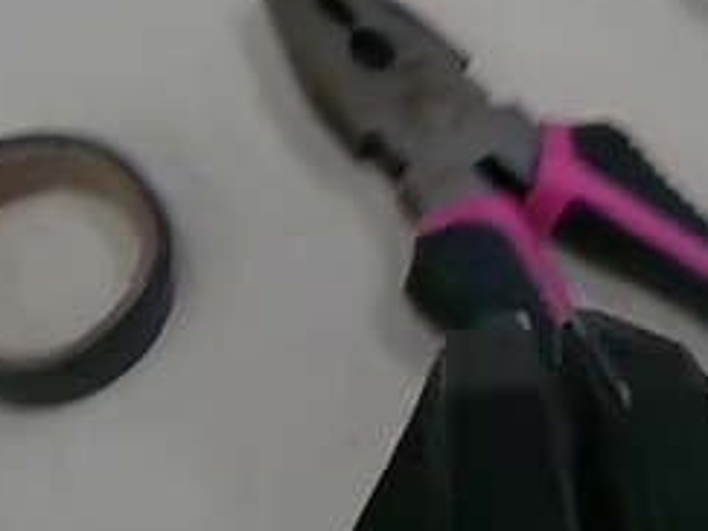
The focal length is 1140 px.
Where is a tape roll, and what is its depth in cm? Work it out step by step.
Location: (21, 164)
Edge pixels: (37, 135), (37, 404)
Size in the image = 404 - 135 = 269 px
Physical size ≈ 4.5 cm
Depth = focal length * physical size / size in the image = 1140 * 4.5 / 269 = 19.1 cm
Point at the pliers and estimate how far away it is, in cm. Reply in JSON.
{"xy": [493, 185], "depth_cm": 19.1}
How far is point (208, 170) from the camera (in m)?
0.203
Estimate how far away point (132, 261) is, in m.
0.193
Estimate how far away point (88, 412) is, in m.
0.180
